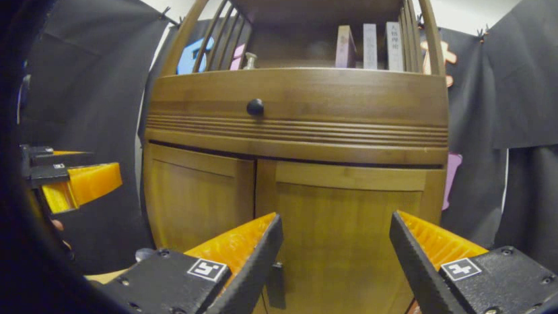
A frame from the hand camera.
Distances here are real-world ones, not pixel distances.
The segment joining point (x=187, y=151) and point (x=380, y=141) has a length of 31 centimetres.
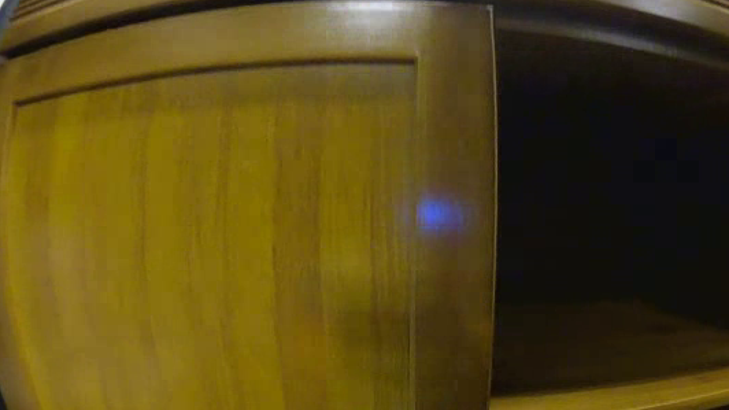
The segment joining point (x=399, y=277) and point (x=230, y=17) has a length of 15 centimetres.
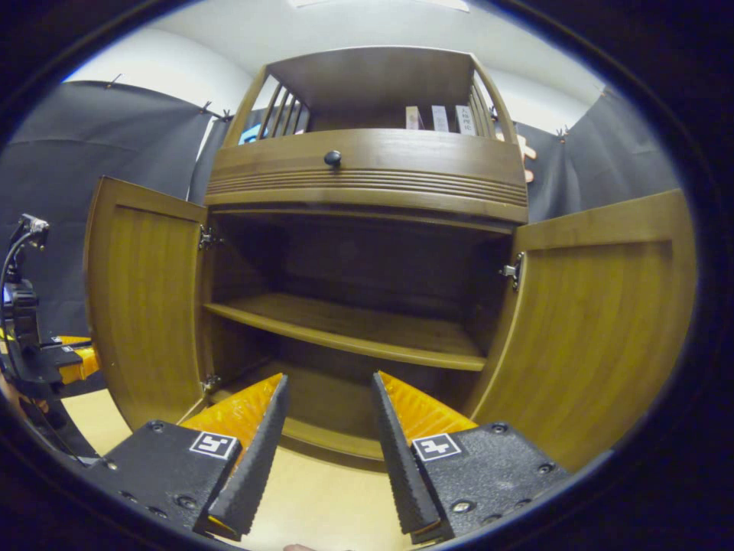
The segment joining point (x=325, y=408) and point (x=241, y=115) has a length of 86 centimetres.
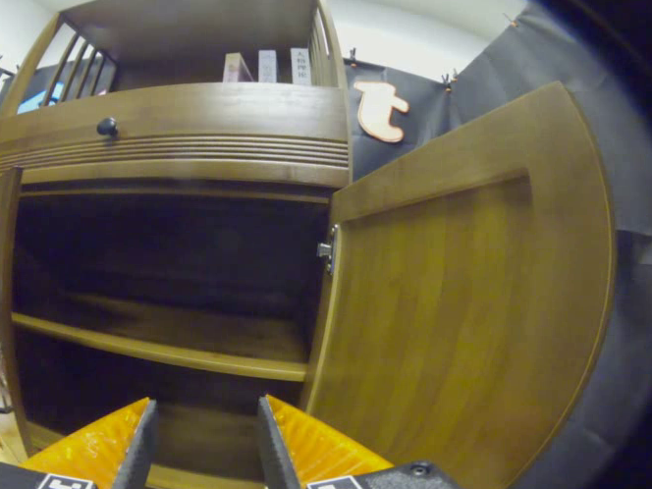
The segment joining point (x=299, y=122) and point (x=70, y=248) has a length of 60 centimetres.
